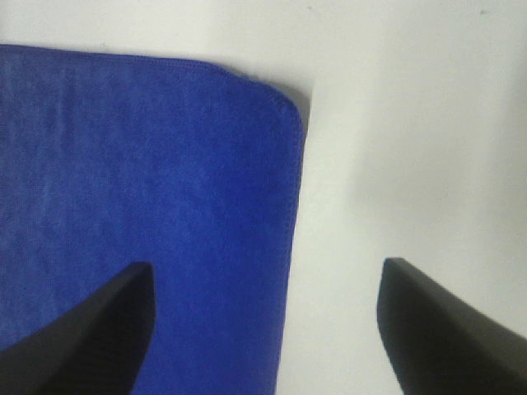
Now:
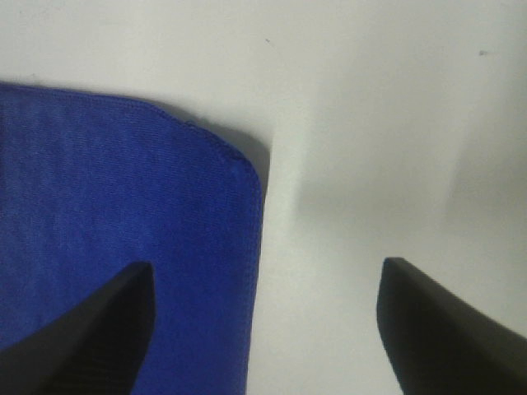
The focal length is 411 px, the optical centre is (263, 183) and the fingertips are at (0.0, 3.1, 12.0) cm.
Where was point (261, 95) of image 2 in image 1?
[304, 53]
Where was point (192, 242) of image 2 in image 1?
[242, 179]
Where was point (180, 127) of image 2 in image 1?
[235, 82]
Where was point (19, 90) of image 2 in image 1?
[90, 56]
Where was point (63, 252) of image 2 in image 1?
[127, 196]
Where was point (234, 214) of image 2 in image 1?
[279, 154]
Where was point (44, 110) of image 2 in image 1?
[112, 73]
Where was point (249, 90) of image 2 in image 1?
[294, 48]
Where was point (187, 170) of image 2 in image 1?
[239, 119]
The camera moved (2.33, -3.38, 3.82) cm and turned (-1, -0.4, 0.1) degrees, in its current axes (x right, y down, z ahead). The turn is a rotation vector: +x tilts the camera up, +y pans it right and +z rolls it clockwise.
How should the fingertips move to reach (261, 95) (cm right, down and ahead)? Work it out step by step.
Same point in image 1: (304, 53)
Lens distortion: small
With the camera's turn undone = (304, 53) rotated by (1, 0.4, -0.1) degrees = (307, 45)
Disparity in y = 45 - 95 = -50 px
Pixels from centre = 45 - 183 = -138 px
Depth = (focal length · move down - pixels from centre · move ahead) / disparity = (411 · (-3.38) - (-138) · 3.82) / (-50) = (-1389.18 - (-527.16)) / (-50) = -862.02 / (-50) = 17.2 cm
Right of the camera = (x - centre x) · depth / focal length = (261 - 263) · 17.2 / 411 = -0.1 cm
Down from the camera = (y - centre y) · depth / focal length = (95 - 183) · 17.2 / 411 = -3.7 cm
Offset = (right, down, depth) - fingertips = (-0.1, -3.7, 17.2) - (0.0, 3.1, 12.0) = (-0.1, -6.8, 5.2) cm
If I closed now, would that point be between the fingertips? no
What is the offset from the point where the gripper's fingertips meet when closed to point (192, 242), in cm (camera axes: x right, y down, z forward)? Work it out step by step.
Same point in image 1: (242, 179)
Lens distortion: small
With the camera's turn undone = (242, 179) rotated by (1, 0.4, -0.1) degrees = (245, 172)
Disparity in y = 172 - 242 = -70 px
Pixels from centre = 172 - 183 = -11 px
Depth = (focal length · move down - pixels from centre · move ahead) / disparity = (411 · (-3.38) - (-11) · 3.82) / (-70) = (-1389.18 - (-42.02)) / (-70) = -1347.16 / (-70) = 19.2 cm
Right of the camera = (x - centre x) · depth / focal length = (192 - 263) · 19.2 / 411 = -3.3 cm
Down from the camera = (y - centre y) · depth / focal length = (242 - 183) · 19.2 / 411 = 2.8 cm
Offset = (right, down, depth) - fingertips = (-3.3, 2.8, 19.2) - (0.0, 3.1, 12.0) = (-3.3, -0.3, 7.2) cm
If I closed now, would that point be between the fingertips? no
